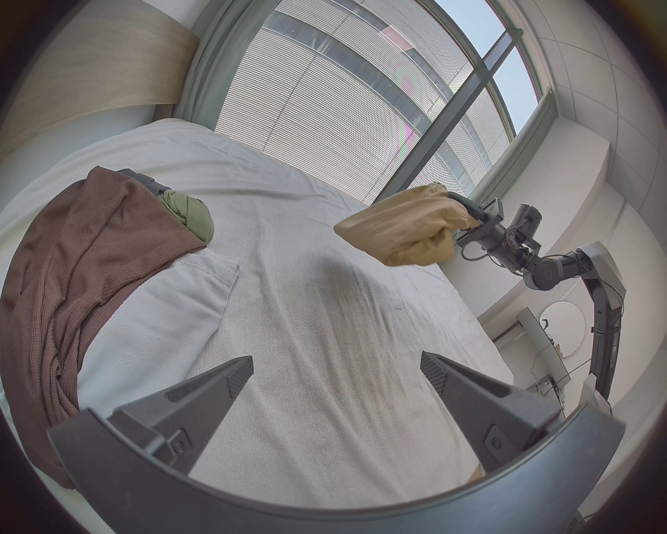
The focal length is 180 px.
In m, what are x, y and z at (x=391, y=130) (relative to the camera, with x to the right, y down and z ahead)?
(0.425, -0.989, 1.065)

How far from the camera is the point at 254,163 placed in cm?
66.8

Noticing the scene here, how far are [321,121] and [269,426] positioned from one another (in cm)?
136.0

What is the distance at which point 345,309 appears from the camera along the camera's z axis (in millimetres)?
358

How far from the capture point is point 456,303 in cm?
85.0

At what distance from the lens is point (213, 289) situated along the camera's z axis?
8.02 inches

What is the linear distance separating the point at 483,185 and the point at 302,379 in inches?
82.22

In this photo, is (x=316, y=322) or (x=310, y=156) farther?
(x=310, y=156)

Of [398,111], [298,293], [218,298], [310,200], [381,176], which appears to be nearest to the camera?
[218,298]

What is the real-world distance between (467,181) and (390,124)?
3.154 feet

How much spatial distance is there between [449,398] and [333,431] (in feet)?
0.63

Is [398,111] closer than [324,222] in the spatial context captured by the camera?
No

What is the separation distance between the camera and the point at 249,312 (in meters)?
0.24

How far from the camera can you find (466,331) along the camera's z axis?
0.64m

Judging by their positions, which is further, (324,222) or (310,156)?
(310,156)

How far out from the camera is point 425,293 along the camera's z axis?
66.7cm

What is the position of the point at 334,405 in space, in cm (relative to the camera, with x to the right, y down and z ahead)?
(0.3, 18.6, 20.5)

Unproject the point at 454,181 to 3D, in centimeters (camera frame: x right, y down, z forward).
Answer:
(112.5, -79.5, 135.5)

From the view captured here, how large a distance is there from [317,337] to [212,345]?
15.5 cm

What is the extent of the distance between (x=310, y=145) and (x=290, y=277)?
3.560 ft

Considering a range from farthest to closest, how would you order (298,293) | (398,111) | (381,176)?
(381,176) > (398,111) > (298,293)

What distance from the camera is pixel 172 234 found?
20.0 cm

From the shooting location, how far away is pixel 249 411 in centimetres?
15.1
